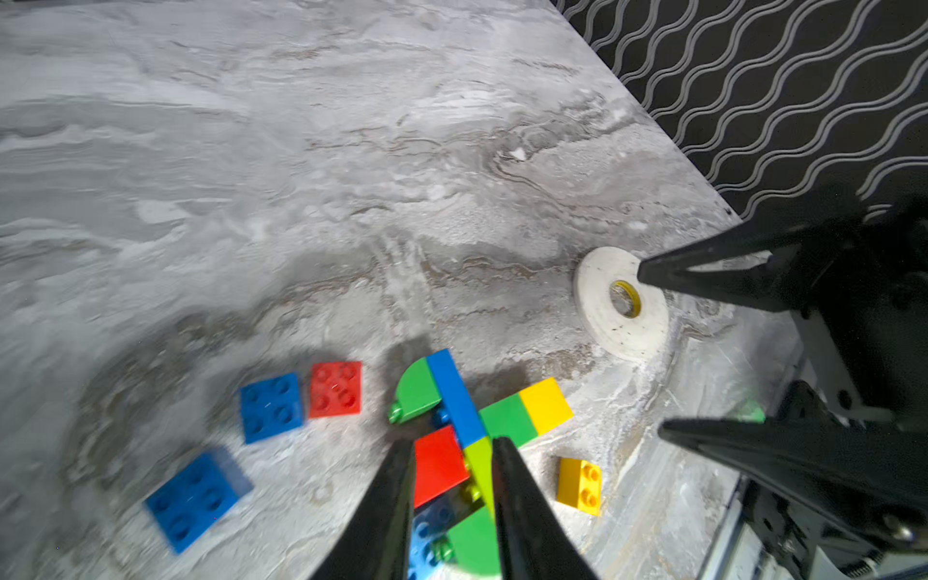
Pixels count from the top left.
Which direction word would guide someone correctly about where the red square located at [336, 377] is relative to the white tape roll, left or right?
left
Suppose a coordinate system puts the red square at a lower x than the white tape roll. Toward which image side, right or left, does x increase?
right
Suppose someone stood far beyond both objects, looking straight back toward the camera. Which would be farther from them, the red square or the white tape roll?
the red square
